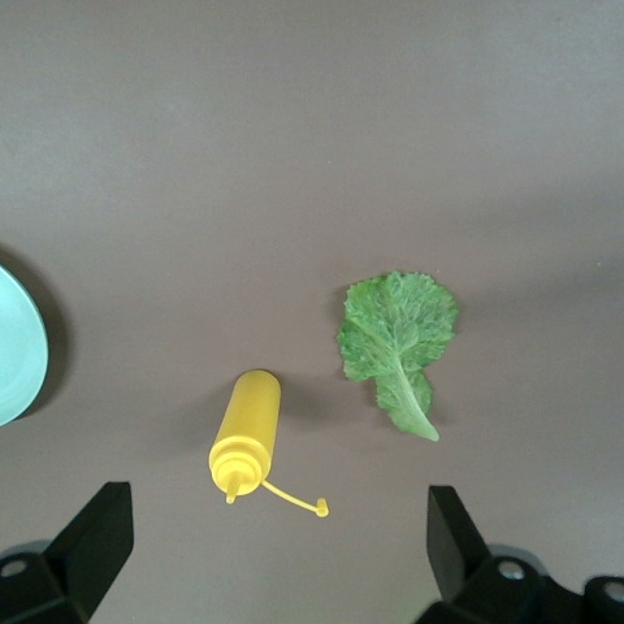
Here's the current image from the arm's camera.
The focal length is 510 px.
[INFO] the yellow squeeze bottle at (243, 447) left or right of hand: left
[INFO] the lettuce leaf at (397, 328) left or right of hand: right
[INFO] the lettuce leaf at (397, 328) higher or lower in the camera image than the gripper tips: higher
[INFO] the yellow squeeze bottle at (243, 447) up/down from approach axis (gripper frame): 6.5 centimeters down
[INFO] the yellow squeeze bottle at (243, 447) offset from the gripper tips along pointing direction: 20.8 centimeters
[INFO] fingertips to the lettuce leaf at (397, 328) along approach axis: 31.5 centimeters
